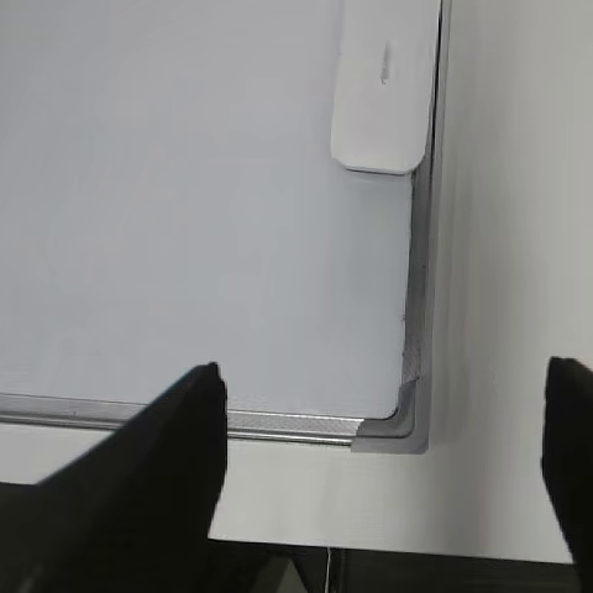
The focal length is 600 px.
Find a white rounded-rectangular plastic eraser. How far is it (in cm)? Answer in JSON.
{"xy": [389, 36], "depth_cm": 42.0}
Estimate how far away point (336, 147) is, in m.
0.41
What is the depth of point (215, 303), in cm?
40.4
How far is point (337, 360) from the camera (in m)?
0.40
